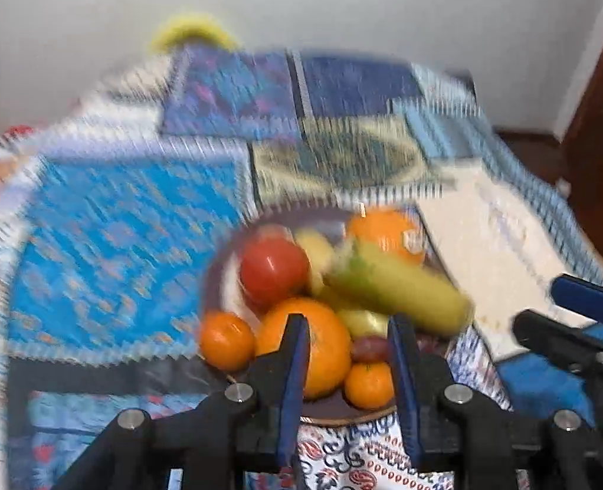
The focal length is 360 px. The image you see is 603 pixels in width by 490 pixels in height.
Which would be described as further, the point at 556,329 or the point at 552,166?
the point at 552,166

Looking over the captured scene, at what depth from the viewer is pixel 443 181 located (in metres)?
0.414

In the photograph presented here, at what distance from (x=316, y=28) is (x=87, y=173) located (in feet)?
3.719

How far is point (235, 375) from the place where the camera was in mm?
224

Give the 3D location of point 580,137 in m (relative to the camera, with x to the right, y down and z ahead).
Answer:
(1.614, -0.630, 1.588)

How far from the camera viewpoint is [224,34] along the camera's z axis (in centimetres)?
112.1

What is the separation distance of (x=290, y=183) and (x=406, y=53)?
125.0cm

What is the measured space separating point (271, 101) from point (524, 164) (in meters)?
1.673

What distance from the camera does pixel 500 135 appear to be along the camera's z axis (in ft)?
5.795

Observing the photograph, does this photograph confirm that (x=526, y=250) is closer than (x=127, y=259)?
No

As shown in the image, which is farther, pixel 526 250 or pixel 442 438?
pixel 526 250

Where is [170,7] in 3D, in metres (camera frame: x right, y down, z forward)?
(-0.488, -0.807, 1.004)

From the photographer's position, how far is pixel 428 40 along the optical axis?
1.290 meters

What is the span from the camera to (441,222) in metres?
0.362

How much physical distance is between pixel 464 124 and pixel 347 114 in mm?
197

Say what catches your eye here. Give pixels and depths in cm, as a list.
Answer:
- patterned tabletop (114, 230): 30.7 cm

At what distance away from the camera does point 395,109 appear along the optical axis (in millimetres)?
534

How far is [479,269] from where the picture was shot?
0.323 m
